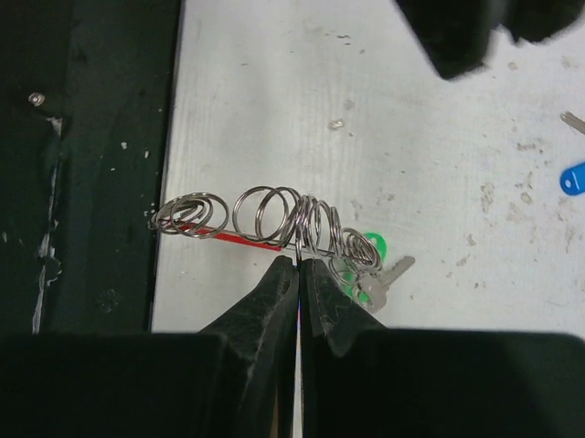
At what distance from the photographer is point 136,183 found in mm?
256

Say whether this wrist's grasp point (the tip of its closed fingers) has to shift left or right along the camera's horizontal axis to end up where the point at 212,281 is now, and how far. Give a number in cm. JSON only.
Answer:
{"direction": "left", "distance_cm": 5.4}

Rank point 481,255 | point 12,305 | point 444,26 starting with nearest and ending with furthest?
point 444,26, point 12,305, point 481,255

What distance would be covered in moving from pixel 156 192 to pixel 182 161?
2.5 centimetres

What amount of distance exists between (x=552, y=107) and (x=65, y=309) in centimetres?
37.0

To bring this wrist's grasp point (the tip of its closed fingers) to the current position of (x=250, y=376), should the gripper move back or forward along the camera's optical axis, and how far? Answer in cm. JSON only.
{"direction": "back", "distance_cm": 9.8}

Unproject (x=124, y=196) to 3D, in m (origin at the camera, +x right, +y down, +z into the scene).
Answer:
(-0.106, -0.014, 0.255)

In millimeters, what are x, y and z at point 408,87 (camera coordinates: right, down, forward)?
(83, -94, 279)

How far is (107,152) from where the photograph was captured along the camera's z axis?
25.3 centimetres

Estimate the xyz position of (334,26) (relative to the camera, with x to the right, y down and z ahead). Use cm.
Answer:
(2.9, -13.4, 27.3)

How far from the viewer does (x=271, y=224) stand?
266mm

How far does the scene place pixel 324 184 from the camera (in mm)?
270

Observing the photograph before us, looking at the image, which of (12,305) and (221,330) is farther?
(12,305)

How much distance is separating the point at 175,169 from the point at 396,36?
0.179 meters

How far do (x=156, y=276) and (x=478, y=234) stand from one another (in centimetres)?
22.5

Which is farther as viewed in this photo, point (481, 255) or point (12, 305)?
point (481, 255)

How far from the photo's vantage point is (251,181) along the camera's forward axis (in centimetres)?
26.5

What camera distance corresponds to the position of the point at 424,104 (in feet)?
0.920

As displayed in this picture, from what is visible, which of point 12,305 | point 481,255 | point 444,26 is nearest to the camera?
point 444,26

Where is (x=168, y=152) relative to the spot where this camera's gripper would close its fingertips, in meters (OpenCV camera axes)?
(-0.082, -0.061, 0.110)

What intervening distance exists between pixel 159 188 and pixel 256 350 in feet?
0.700

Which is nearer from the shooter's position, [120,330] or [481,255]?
[120,330]

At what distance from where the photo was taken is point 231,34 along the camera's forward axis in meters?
0.265

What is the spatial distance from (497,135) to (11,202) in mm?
330

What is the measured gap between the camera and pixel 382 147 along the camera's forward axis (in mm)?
276

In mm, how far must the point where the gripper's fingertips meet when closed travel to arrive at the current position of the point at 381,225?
140

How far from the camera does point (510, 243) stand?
11.29 inches
